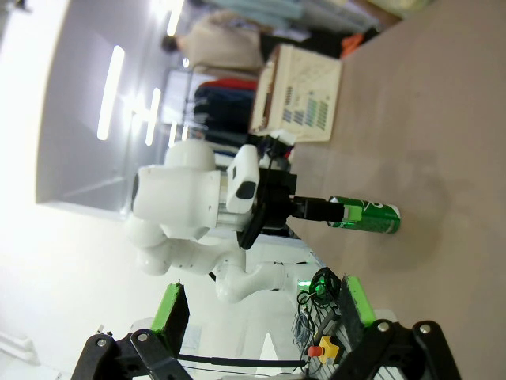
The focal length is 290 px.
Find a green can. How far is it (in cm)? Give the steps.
Location: (364, 215)
Opposite edges: (363, 230), (366, 201)
Apparent size = √((366 − 363)² + (230 − 201)²) = 29 px
Real size ≈ 4.6 cm
Distance from the camera = focal length × real size ÷ apparent size = 290 × 4.6 ÷ 29 = 46.0 cm
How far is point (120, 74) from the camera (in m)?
2.610
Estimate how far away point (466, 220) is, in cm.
30.5
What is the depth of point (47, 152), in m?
1.896
